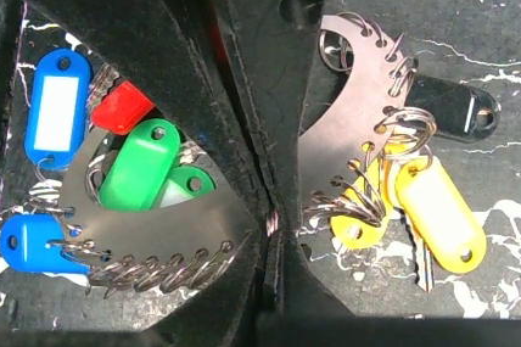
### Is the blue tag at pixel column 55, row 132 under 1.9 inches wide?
yes

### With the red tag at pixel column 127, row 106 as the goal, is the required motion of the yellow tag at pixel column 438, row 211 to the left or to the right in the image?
left

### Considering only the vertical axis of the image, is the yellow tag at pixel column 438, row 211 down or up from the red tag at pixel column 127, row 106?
down

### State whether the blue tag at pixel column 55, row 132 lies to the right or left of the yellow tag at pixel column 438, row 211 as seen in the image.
left

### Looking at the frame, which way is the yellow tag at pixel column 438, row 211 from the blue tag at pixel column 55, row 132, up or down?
down

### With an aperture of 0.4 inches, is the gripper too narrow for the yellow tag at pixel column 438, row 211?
yes

